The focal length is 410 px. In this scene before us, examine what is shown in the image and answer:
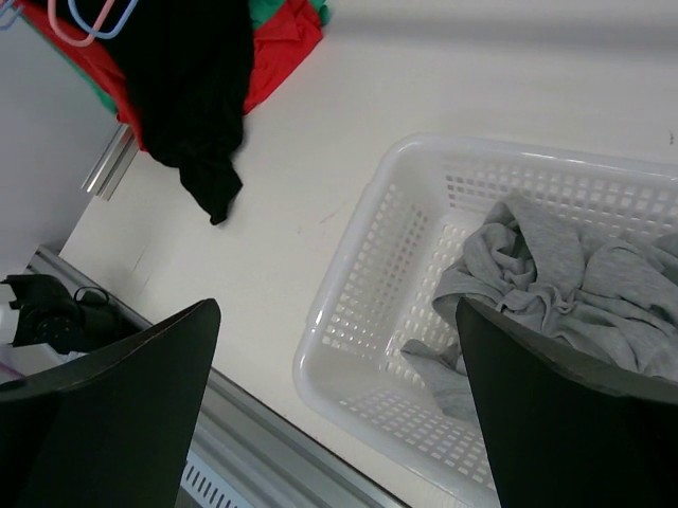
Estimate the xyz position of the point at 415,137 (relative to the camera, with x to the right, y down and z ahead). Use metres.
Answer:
(0.070, -0.114, 0.384)

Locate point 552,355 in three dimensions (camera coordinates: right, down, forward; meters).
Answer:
(0.047, 0.021, 0.091)

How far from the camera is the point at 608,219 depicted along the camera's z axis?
0.337 m

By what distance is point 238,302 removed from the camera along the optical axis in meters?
0.538

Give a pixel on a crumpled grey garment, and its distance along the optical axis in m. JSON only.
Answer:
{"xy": [572, 275], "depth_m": 0.321}

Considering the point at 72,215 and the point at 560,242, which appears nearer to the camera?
the point at 560,242

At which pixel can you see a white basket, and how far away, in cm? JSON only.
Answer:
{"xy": [360, 266], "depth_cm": 38.1}

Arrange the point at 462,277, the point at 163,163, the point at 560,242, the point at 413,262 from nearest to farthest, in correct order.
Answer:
the point at 560,242 → the point at 462,277 → the point at 413,262 → the point at 163,163

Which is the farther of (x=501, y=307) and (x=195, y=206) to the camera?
(x=195, y=206)

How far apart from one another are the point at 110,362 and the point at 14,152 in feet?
2.664

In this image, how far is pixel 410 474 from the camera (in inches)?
15.16

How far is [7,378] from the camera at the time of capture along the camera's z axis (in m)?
0.688

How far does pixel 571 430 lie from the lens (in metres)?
0.077

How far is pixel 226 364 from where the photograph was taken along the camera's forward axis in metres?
0.514

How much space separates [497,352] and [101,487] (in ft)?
0.319

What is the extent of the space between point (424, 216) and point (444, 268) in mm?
59

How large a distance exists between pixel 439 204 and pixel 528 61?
0.704 ft

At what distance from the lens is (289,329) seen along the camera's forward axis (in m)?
0.492

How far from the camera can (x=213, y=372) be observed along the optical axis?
1.689 ft
